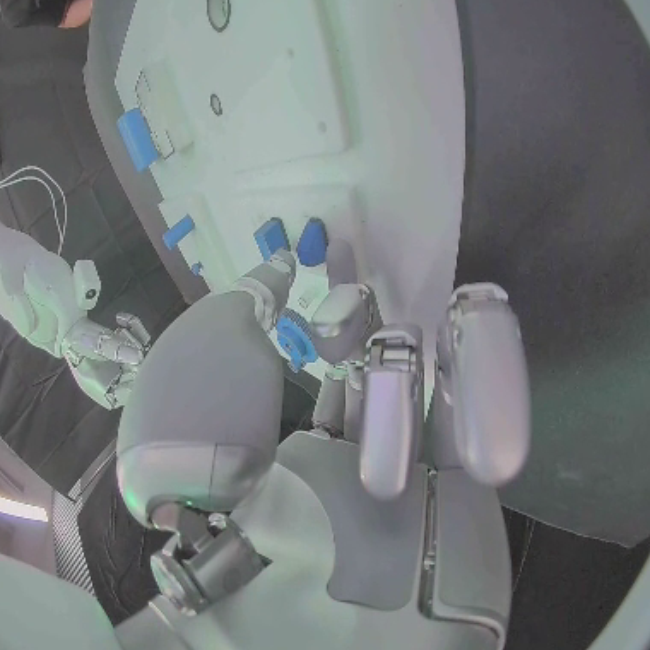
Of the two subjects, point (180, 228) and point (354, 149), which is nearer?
point (354, 149)

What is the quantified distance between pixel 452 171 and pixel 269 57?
0.304 feet

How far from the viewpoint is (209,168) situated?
166mm

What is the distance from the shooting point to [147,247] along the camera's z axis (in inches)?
36.43

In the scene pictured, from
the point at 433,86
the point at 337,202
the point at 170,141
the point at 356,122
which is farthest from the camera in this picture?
the point at 170,141

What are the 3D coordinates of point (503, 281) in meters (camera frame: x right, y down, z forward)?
(0.087, -0.015, 0.092)

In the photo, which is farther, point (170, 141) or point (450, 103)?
point (170, 141)

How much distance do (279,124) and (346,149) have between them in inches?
1.54

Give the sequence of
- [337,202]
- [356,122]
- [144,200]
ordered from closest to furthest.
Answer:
[356,122]
[337,202]
[144,200]

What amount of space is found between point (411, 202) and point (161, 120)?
0.20 m

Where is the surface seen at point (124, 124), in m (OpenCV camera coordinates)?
(-0.226, -0.181, 0.158)

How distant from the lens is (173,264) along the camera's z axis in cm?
51.7

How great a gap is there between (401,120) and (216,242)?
0.22 m

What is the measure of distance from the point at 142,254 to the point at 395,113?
1.27 m

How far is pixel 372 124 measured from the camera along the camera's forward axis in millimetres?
83

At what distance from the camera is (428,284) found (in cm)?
11.7

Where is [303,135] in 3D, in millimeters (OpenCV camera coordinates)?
(-9, -73, 96)

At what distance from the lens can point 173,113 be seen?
132 millimetres

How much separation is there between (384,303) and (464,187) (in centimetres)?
7.7

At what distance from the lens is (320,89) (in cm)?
7.8

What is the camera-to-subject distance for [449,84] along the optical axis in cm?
5.9

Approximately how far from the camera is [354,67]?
0.07m

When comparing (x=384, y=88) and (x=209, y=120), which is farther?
(x=209, y=120)
